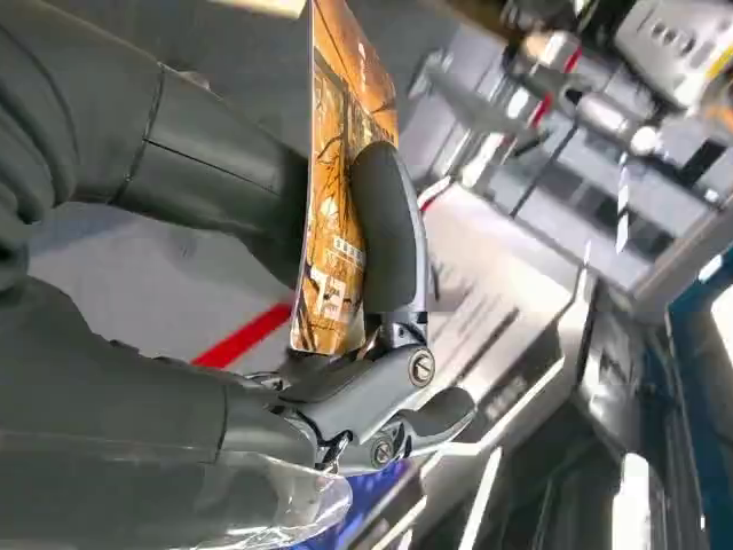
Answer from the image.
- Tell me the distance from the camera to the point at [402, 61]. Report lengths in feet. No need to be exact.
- ~11 feet.
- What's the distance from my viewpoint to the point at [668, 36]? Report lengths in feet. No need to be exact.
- ~5 feet.
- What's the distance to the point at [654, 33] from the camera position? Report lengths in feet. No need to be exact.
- ~5 feet.
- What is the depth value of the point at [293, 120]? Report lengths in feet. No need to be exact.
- ~8 feet.
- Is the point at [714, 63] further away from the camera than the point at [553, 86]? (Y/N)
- N.
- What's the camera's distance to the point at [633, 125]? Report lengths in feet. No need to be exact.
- ~6 feet.
